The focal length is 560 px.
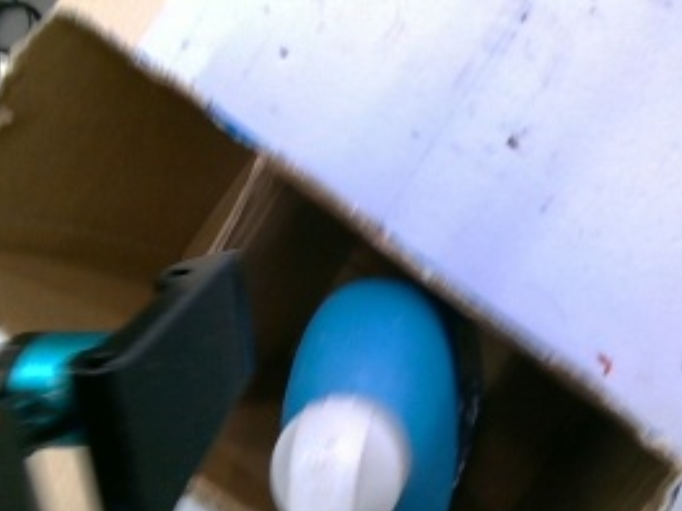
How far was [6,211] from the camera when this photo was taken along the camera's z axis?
9.37 inches

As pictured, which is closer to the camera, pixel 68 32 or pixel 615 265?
pixel 68 32

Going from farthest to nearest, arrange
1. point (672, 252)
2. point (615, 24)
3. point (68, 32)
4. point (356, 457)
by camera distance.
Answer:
point (615, 24)
point (672, 252)
point (68, 32)
point (356, 457)

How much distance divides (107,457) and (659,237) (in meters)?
0.296

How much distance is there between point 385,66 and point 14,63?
19.9 centimetres

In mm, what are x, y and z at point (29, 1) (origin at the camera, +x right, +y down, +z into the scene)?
(-645, -533, 1285)

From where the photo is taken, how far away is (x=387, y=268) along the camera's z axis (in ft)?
1.087

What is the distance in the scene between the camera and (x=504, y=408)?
30.0cm

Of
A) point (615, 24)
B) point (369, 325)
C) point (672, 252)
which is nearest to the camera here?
point (369, 325)

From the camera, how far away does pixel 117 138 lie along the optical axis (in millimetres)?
262

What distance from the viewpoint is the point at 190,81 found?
0.380 metres

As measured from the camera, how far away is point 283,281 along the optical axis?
0.887 feet

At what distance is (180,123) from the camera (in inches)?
11.30

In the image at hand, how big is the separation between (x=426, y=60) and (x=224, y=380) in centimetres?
28.3

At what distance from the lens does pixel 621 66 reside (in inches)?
11.88

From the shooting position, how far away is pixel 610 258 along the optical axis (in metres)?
0.292

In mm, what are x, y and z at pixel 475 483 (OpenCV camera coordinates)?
(75, 127, 301)

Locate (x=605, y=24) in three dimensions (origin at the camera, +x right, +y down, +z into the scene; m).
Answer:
(0.152, -0.133, 0.307)

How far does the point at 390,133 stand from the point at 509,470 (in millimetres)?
205

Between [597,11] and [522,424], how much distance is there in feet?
0.785

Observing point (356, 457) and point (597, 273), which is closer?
point (356, 457)

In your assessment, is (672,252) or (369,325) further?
(672,252)

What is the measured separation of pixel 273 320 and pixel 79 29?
0.483ft
